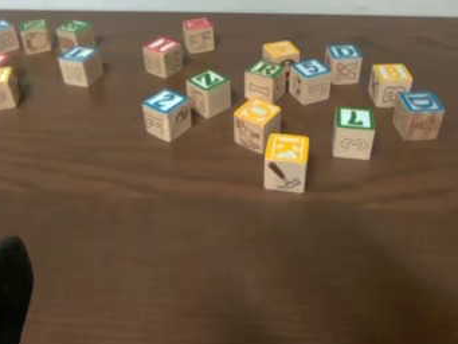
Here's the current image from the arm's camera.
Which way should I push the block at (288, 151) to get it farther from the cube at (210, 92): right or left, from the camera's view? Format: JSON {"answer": "right"}
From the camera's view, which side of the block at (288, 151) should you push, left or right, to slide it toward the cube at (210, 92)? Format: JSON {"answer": "right"}
